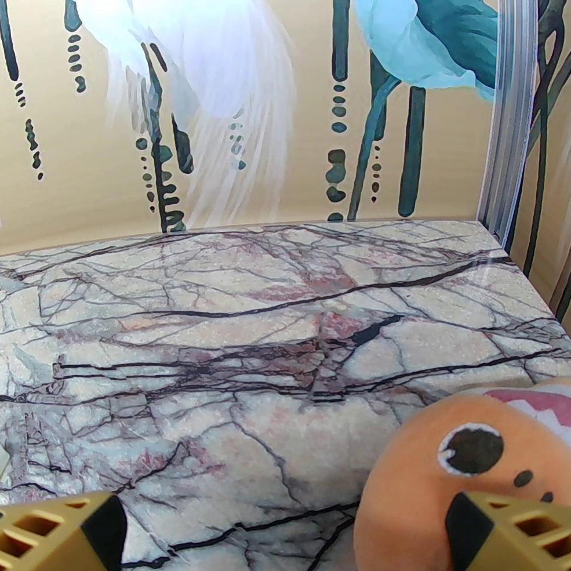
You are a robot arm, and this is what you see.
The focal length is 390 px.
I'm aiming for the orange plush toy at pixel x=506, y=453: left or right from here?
Right.
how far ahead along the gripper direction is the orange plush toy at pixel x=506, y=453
0.014 metres.
